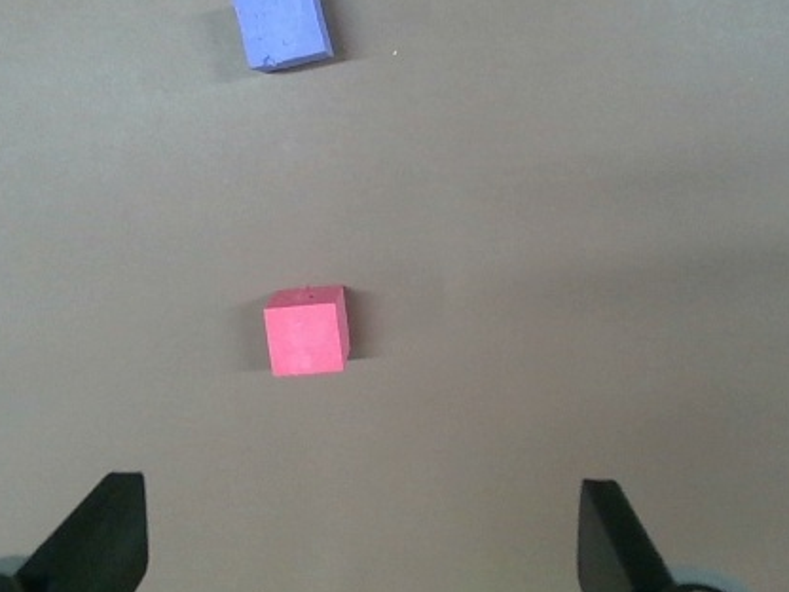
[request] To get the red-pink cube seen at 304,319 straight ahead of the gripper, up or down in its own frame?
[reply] Down
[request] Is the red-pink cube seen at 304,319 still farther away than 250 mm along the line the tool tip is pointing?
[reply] Yes
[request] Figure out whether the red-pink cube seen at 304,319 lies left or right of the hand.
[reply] Left
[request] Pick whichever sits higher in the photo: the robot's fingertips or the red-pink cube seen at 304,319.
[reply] The red-pink cube seen at 304,319
